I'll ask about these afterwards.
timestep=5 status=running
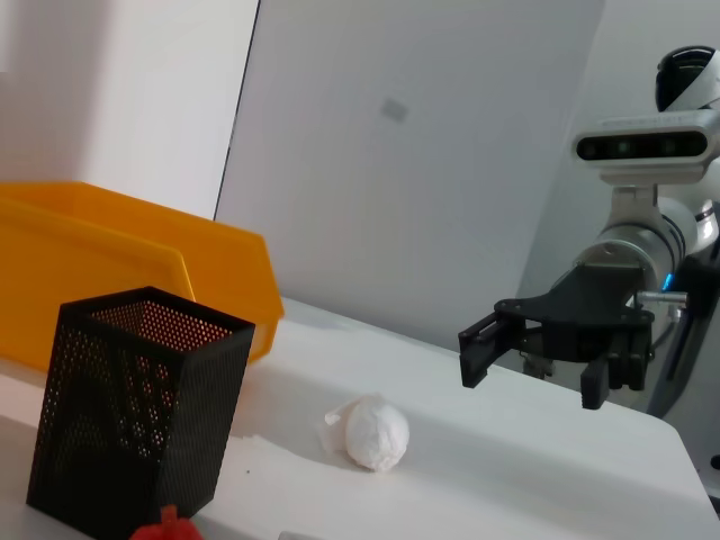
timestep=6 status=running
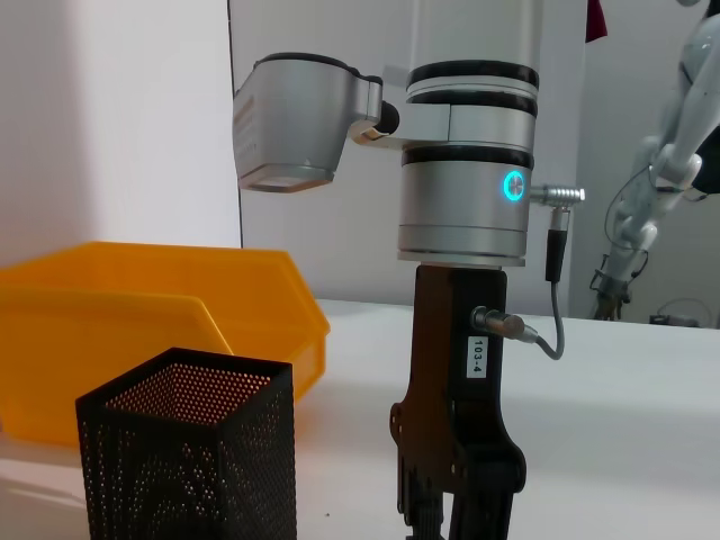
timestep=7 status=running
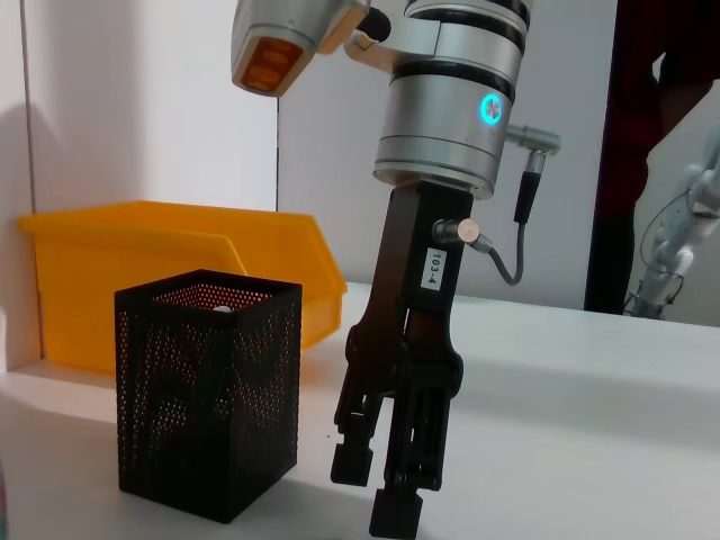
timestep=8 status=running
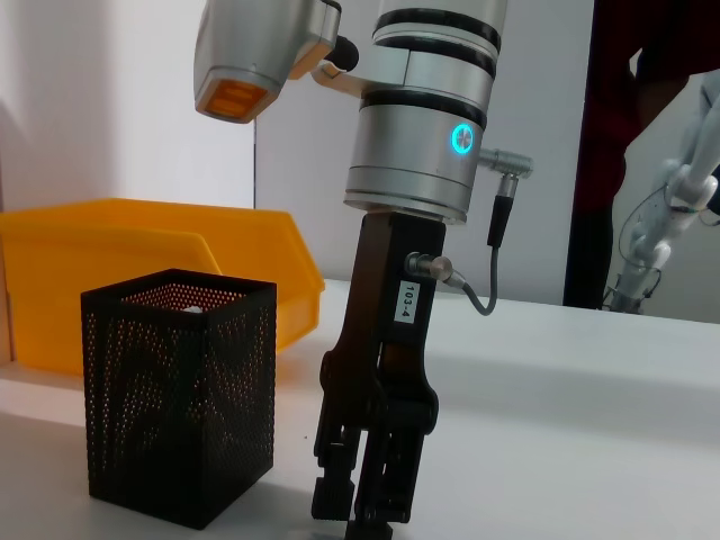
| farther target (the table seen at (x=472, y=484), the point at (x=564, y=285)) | the point at (x=564, y=285) |
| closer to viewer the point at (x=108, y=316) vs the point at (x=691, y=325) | the point at (x=108, y=316) |
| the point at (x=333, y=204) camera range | 88.3 centimetres |
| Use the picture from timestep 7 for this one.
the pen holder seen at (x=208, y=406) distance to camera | 33.4 centimetres |
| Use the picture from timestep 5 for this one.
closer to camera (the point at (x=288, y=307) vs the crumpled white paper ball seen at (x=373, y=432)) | the crumpled white paper ball seen at (x=373, y=432) |
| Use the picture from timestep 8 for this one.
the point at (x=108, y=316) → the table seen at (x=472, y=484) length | 21.6 centimetres |
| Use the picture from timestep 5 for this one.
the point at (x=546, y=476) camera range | 54.3 centimetres |
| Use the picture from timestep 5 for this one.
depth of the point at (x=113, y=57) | 62.6 centimetres |
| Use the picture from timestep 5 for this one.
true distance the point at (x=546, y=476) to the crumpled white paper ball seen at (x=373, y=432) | 16.6 centimetres |
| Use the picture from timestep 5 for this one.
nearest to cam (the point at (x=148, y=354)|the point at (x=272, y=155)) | the point at (x=148, y=354) |
